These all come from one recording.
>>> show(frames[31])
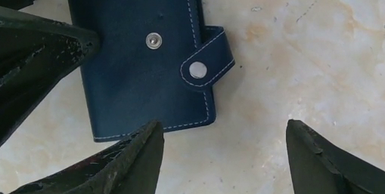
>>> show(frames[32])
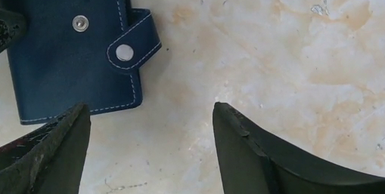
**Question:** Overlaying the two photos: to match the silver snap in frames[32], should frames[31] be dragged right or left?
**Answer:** left

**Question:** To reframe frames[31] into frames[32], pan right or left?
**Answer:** right

